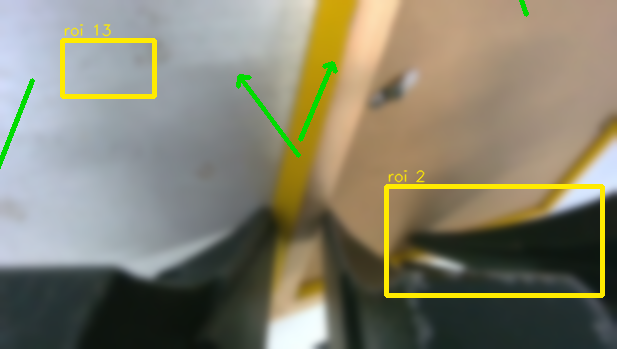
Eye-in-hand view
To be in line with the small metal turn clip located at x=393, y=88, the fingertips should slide 4 centimetres right.
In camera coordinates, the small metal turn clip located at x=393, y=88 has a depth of 13 centimetres.
